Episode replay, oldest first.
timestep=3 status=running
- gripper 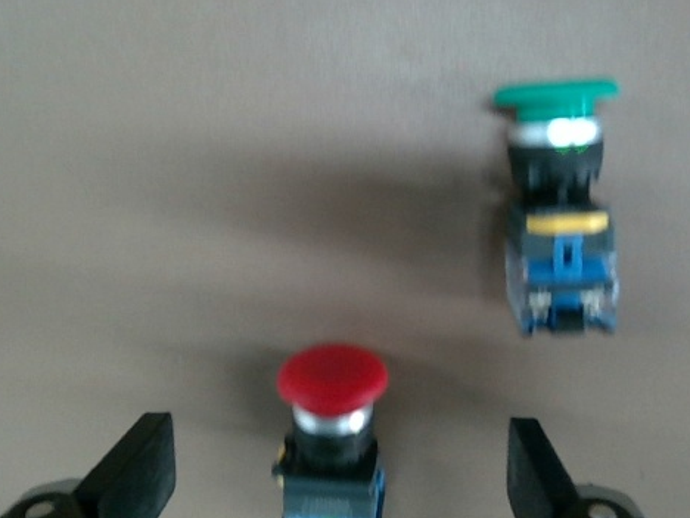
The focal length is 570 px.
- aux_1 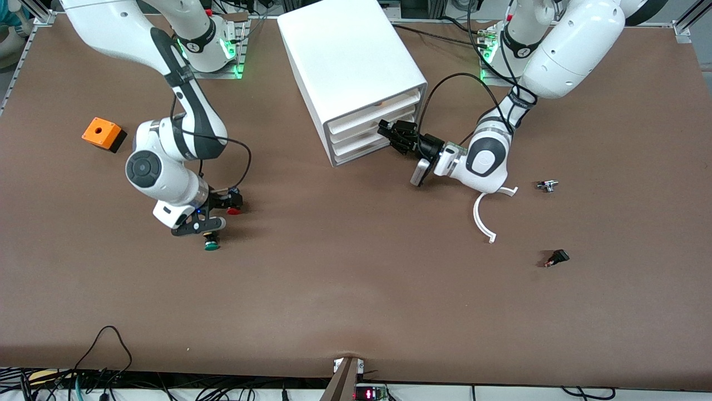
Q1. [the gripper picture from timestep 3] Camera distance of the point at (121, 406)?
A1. 24.2 cm

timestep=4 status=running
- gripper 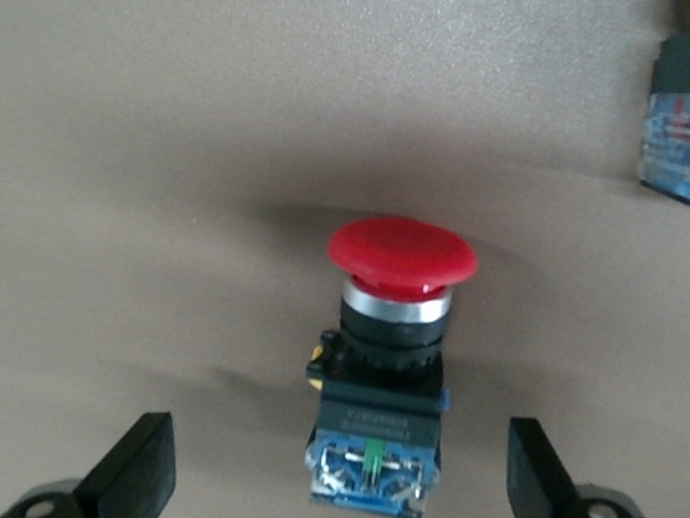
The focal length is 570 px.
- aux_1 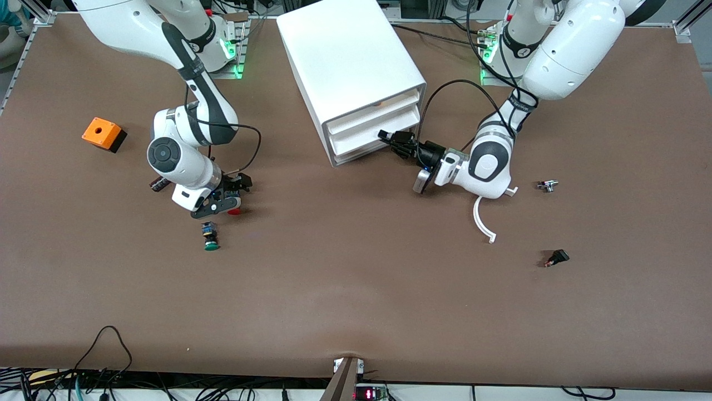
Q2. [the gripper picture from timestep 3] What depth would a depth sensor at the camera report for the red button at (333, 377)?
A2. 20.1 cm

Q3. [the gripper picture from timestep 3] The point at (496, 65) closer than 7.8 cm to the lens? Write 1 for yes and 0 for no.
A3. 0

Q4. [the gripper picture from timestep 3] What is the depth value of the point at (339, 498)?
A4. 20.4 cm

